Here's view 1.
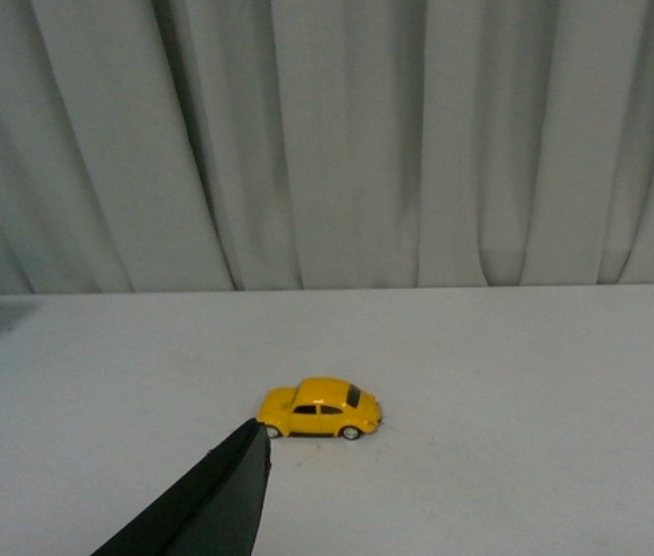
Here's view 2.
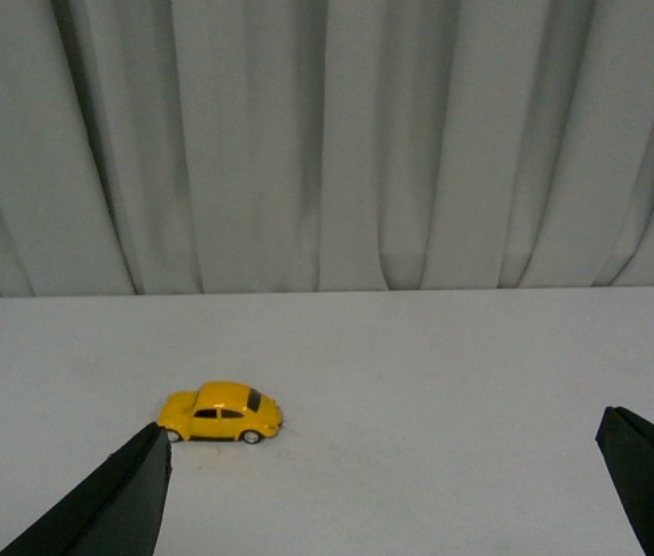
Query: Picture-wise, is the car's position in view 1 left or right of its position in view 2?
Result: Right
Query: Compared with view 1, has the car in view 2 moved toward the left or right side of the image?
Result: Left
